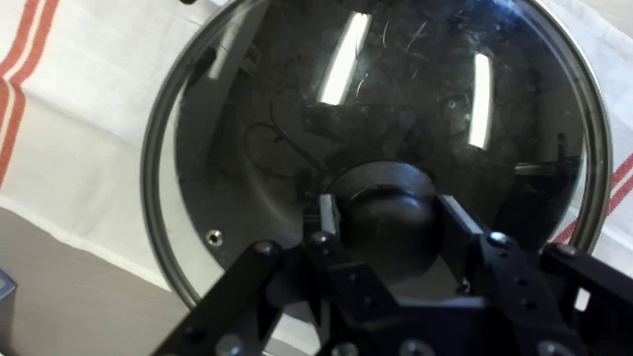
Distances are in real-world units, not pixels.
Operator: How far is the point at (x=69, y=180) from the point at (x=16, y=315)? No need to be exact.
Robot: 7 in
Operator: For this image, is the camera closer to the point at (x=477, y=267) or not, when compared with the point at (x=377, y=335)?
Robot: no
Operator: How far does the point at (x=94, y=189) lie from the point of view of this shot? No need to be exact.
Robot: 14 in
Operator: I need to know: is the point at (x=16, y=315) over 30 in from the camera?
Robot: no
Operator: How far apart are the point at (x=94, y=189) and the point at (x=477, y=267) in real space, point to point? No need to be exact.
Robot: 14 in
